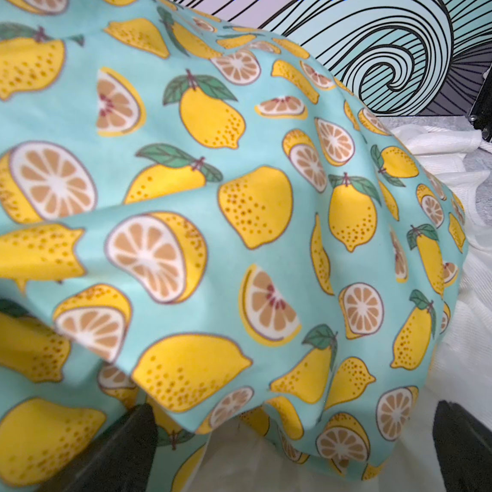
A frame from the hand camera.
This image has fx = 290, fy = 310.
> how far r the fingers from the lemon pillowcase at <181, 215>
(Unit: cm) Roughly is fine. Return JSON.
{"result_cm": 7}
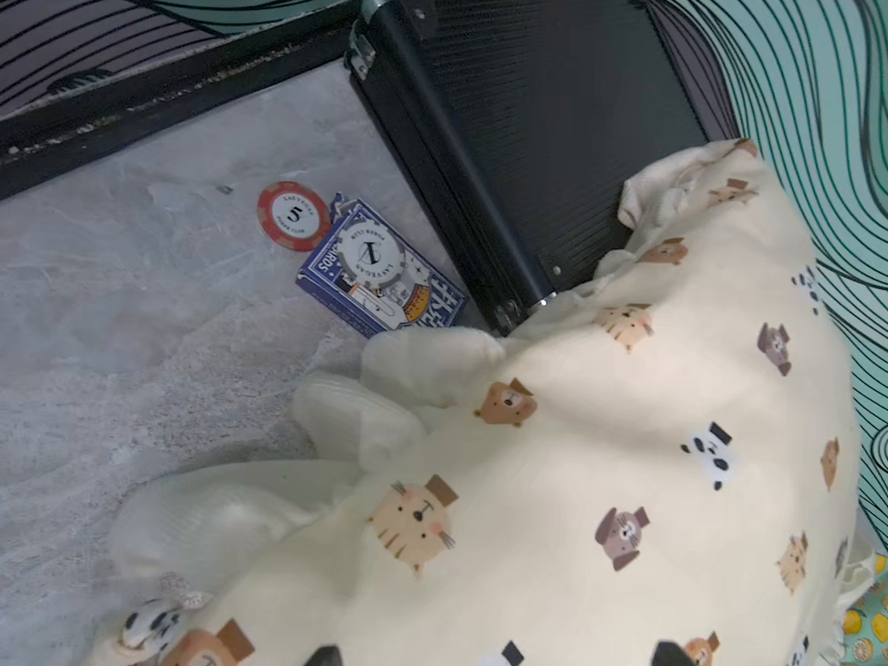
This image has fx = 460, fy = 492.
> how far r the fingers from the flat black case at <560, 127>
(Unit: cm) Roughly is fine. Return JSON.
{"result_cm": 32}
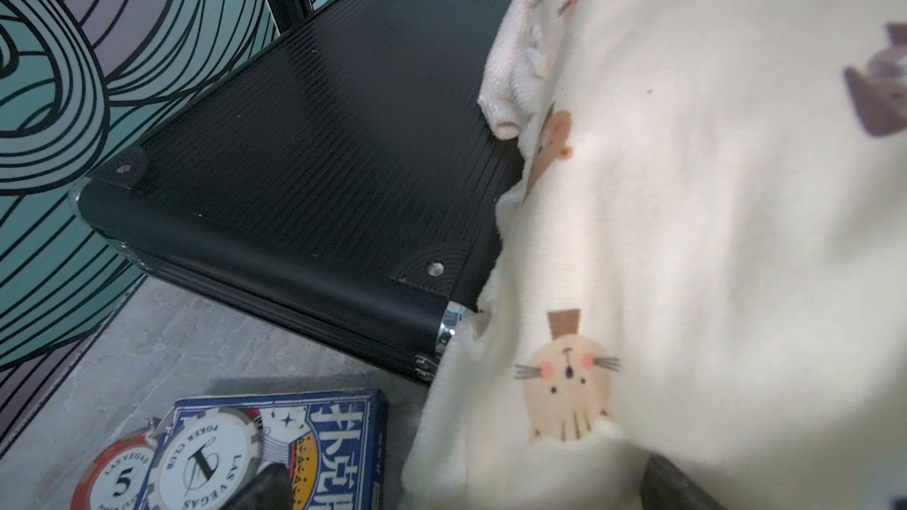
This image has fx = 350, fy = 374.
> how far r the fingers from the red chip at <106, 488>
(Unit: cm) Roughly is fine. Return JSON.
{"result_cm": 17}
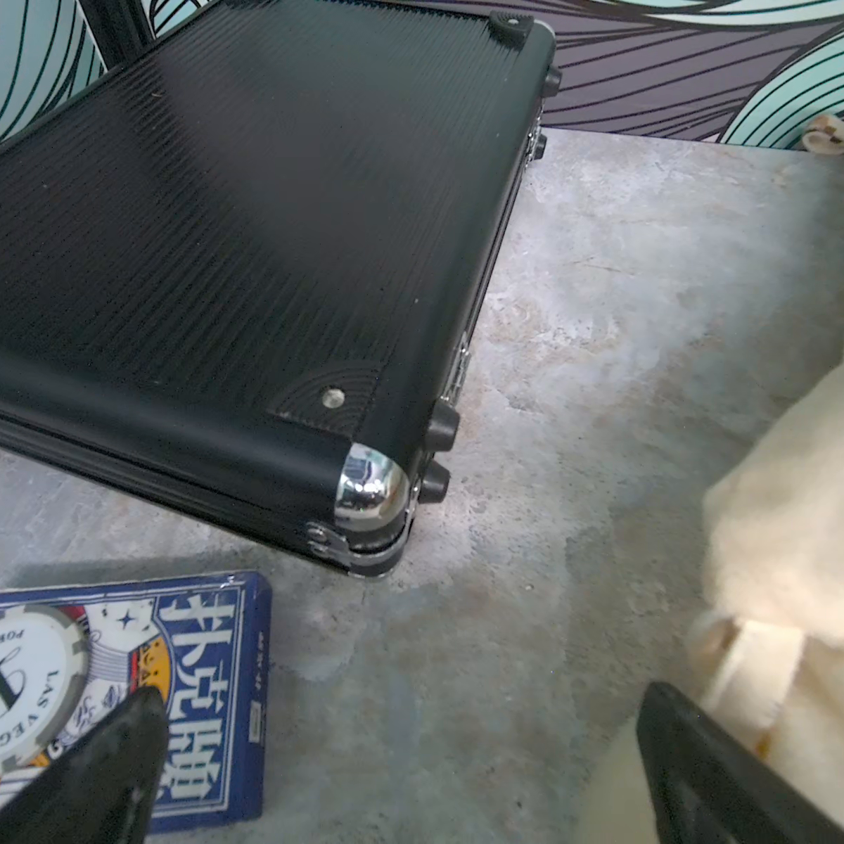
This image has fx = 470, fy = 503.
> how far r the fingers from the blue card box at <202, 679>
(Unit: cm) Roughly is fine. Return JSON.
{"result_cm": 7}
